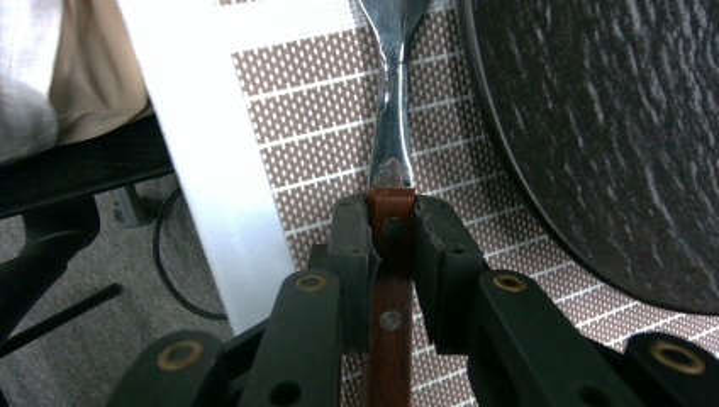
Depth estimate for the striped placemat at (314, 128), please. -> Roughly 0.102 meters.
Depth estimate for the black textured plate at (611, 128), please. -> Roughly 0.106 meters.
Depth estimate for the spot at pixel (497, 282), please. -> Roughly 0.069 meters.
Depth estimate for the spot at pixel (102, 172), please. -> Roughly 0.271 meters.
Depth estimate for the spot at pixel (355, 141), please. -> Roughly 0.105 meters.
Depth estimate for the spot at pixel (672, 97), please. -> Roughly 0.112 meters.
